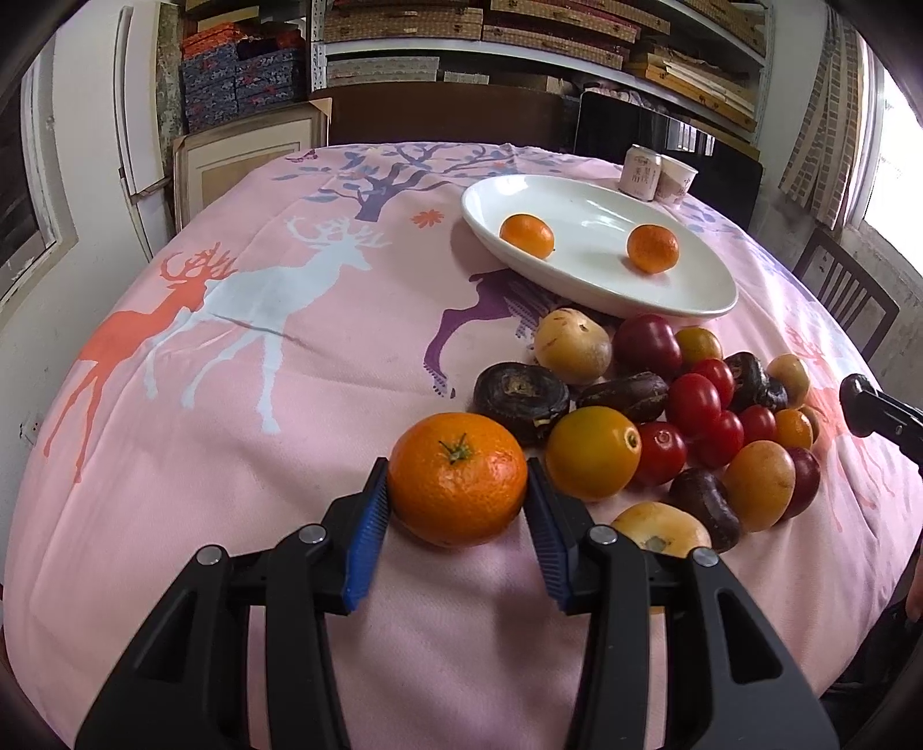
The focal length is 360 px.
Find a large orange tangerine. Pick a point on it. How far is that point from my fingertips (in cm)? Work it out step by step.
Where the fingertips would meet: pixel (455, 472), depth ≈ 13.1 cm
Large orange tangerine: pixel (459, 479), depth ≈ 9.6 cm
Ahead = object depth − fingertip depth = 9.6 − 13.1 = -3.5 cm
Right of the fingertips ≈ 0.1 cm
Down from the fingertips ≈ -0.7 cm
Distance = √(ahead² + right² + down²) = √((-3.5)² + 0.1² + (-0.7)²) = 3.6 cm
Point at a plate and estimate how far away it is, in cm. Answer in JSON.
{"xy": [693, 300], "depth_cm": 24.7}
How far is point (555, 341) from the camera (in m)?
0.165
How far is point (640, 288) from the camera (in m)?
0.250
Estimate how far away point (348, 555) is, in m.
0.071
